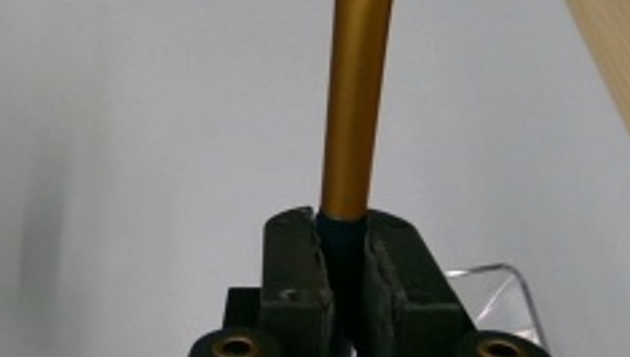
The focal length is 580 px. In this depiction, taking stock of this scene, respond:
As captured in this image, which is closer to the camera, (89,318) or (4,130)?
(89,318)

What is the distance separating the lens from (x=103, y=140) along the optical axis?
35.0 cm

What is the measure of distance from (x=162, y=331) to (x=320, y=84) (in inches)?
7.18

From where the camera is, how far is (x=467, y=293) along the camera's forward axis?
218mm

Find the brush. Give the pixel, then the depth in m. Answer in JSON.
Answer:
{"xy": [357, 79], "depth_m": 0.079}

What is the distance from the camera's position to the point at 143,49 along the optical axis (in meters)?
0.386

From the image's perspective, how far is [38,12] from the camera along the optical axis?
15.61 inches

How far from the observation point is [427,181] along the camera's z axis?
347mm

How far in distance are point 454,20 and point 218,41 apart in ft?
0.529

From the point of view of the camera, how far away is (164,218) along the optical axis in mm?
326

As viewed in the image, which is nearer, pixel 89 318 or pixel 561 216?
pixel 89 318

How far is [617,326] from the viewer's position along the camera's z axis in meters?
0.311

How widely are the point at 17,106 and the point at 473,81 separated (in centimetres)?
29.1

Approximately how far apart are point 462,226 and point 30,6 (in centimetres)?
32.3

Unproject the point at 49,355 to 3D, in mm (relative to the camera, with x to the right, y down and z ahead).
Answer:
(-136, 91, 284)

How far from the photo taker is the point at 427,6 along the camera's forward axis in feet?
1.364

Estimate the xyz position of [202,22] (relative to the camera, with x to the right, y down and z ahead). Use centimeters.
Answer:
(-7.7, -10.5, 39.9)

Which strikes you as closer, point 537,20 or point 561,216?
point 561,216
